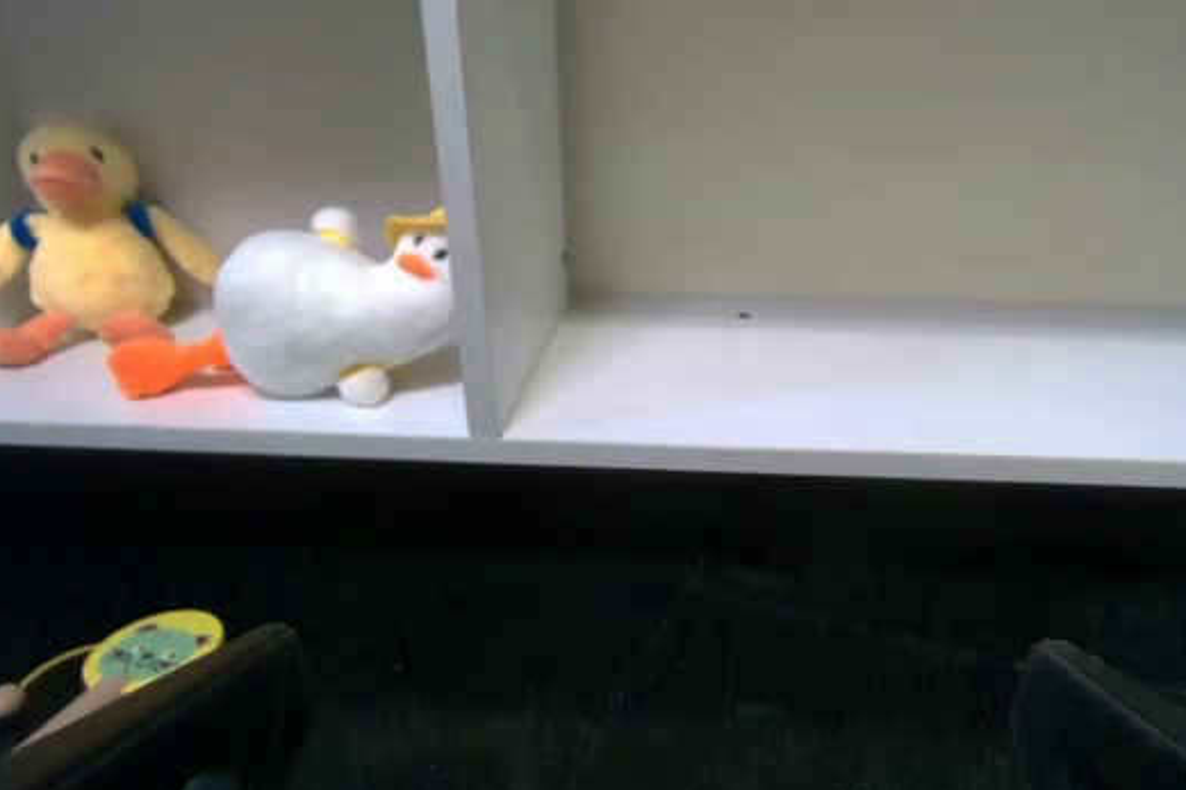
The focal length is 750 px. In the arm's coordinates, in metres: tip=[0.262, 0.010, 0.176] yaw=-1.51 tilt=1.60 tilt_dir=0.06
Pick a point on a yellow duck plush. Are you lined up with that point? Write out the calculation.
Yellow duck plush: at (78, 217)
Going straight down, the gripper lands: below the image
Offset right in the image ≈ -0.313 m
Offset up in the image ≈ 0.316 m
Image right, in the arm's axes = (cos(yaw), sin(yaw)) = (cos(-1.51), sin(-1.51)) = (0.061, -0.998)
Image up, in the arm's axes = (-sin(yaw), cos(yaw)) = (0.998, 0.061)
Move = offset right * image right + offset up * image up = -0.313 * (0.061, -0.998) + 0.316 * (0.998, 0.061) = (0.296, 0.332) m
New position = tip + move = (0.262, 0.010) + (0.296, 0.332) = (0.558, 0.342) m
Length of the move = sqrt(0.296^2 + 0.332^2) = 0.445 m
Lined up (within 0.02 m)? 0.445 >= 0.02, so no
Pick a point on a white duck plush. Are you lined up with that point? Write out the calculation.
White duck plush: at (328, 308)
Going straight down, the gripper lands: below the image
Offset right in the image ≈ -0.158 m
Offset up in the image ≈ 0.249 m
Image right, in the arm's axes = (cos(yaw), sin(yaw)) = (cos(-1.51), sin(-1.51)) = (0.061, -0.998)
Image up, in the arm's axes = (-sin(yaw), cos(yaw)) = (0.998, 0.061)
Move = offset right * image right + offset up * image up = -0.158 * (0.061, -0.998) + 0.249 * (0.998, 0.061) = (0.239, 0.173) m
New position = tip + move = (0.262, 0.010) + (0.239, 0.173) = (0.501, 0.183) m
Length of the move = sqrt(0.239^2 + 0.173^2) = 0.295 m
Lined up (within 0.02 m)? 0.295 >= 0.02, so no
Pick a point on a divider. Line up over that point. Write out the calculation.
Divider: at (497, 206)
Going straight down, the gripper lands: below the image
Offset right in the image ≈ -0.075 m
Offset up in the image ≈ 0.249 m
Image right, in the arm's axes = (cos(yaw), sin(yaw)) = (cos(-1.51), sin(-1.51)) = (0.061, -0.998)
Image up, in the arm's axes = (-sin(yaw), cos(yaw)) = (0.998, 0.061)
Move = offset right * image right + offset up * image up = -0.075 * (0.061, -0.998) + 0.249 * (0.998, 0.061) = (0.244, 0.090) m
New position = tip + move = (0.262, 0.010) + (0.244, 0.090) = (0.506, 0.100) m
Length of the move = sqrt(0.244^2 + 0.090^2) = 0.260 m
Lined up before moving (within 0.02 m)? 0.260 >= 0.02, so no
